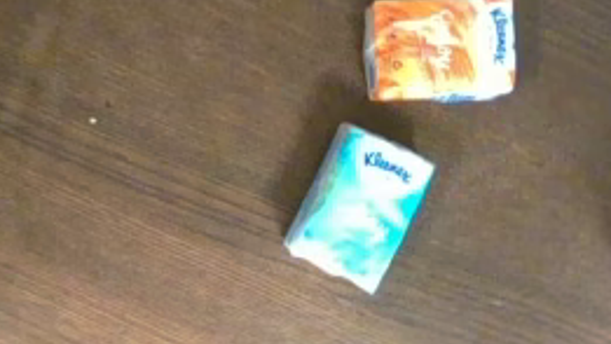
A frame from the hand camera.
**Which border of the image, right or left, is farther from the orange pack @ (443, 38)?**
left

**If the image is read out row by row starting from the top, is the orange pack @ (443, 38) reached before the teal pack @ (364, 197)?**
yes

